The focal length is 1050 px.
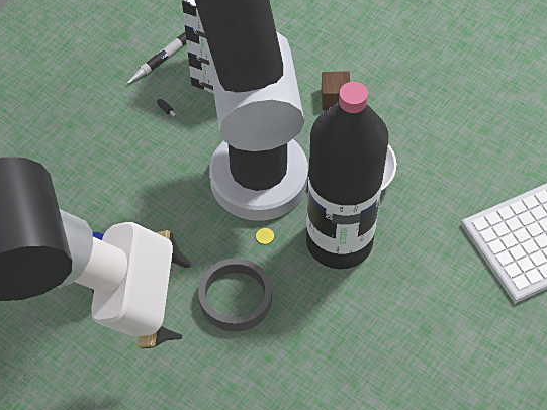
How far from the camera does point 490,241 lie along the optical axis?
1.37m

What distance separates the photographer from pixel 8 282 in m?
0.95

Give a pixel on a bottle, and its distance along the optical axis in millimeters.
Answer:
(345, 179), 1185 millimeters

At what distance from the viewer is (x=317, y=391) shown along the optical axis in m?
1.27

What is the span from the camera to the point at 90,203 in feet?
4.66

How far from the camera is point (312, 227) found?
4.315 ft

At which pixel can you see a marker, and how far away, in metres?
(160,57), 1.536 metres

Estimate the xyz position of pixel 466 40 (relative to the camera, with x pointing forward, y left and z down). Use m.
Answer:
(1.565, -0.283, -0.241)

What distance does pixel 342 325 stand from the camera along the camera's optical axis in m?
1.32

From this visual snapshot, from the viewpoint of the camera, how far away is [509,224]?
1.38 m

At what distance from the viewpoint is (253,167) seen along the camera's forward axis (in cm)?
134.1

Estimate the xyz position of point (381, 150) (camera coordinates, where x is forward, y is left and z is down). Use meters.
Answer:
(1.173, -0.120, -0.060)

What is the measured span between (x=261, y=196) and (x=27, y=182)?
0.47 meters

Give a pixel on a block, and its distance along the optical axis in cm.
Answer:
(333, 87), 147.2 cm
